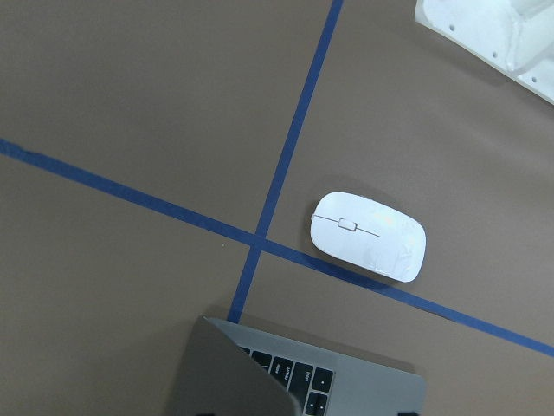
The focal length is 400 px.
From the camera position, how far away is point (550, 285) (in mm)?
421

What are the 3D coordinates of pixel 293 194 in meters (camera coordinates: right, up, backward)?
(0.014, 0.013, -0.347)

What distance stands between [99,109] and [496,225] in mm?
383

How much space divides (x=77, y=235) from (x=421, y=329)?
11.86 inches

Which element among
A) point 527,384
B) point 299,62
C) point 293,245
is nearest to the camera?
point 293,245

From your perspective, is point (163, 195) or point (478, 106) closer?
point (163, 195)

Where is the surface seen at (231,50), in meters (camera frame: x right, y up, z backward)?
(-0.039, 0.136, -0.343)

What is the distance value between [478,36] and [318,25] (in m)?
0.18

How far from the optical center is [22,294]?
274 mm

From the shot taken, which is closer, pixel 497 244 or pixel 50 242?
pixel 50 242

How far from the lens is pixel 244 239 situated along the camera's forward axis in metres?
0.33

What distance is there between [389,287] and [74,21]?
0.34 metres

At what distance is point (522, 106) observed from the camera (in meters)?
0.44

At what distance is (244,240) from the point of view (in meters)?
0.33

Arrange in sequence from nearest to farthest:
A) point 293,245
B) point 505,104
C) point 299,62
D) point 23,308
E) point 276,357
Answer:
1. point 23,308
2. point 276,357
3. point 293,245
4. point 299,62
5. point 505,104

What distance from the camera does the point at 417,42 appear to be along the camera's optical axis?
0.41m

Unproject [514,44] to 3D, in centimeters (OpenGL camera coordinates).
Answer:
(25.8, 17.9, -43.4)

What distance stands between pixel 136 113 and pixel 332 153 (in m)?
0.17

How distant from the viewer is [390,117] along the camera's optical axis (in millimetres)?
386

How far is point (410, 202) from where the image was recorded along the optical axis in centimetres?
38.0

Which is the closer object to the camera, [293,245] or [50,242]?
[50,242]

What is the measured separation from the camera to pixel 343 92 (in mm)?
373
